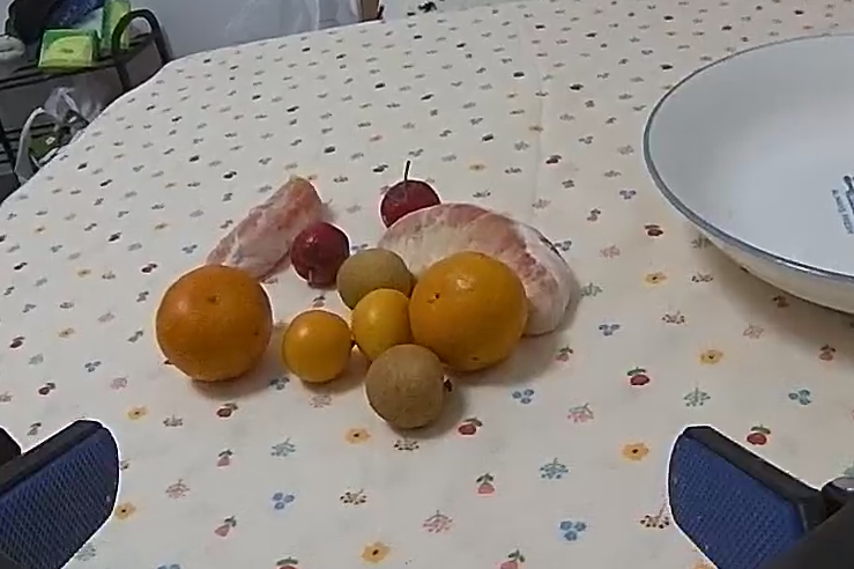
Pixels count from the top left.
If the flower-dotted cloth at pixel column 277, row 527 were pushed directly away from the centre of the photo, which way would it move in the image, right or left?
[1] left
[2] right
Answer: 1
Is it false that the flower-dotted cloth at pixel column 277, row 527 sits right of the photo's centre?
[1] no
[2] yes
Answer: 2
